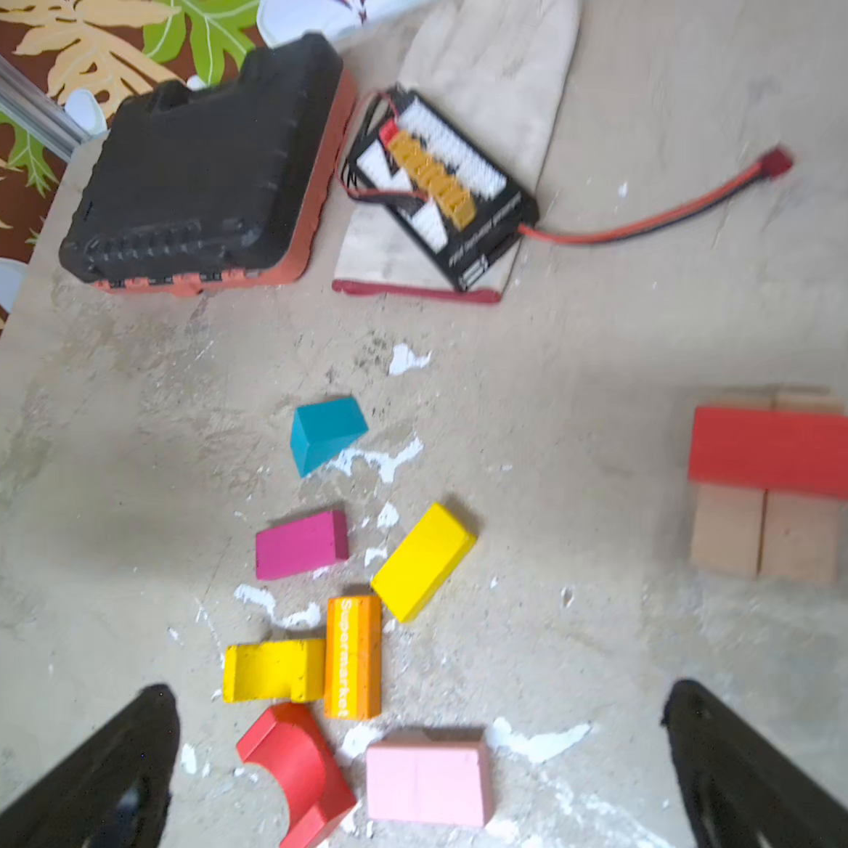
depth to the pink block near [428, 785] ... 0.234 metres
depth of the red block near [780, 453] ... 0.198 metres
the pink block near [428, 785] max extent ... 0.062 metres
